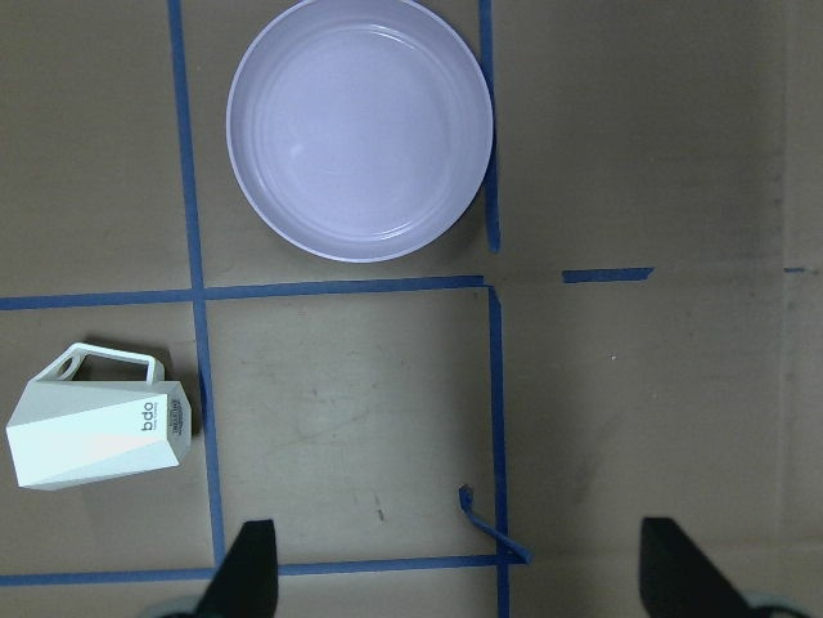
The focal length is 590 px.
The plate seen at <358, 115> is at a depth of 0.464 m.
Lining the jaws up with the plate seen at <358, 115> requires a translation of 0.057 m to the left and 0.177 m up.
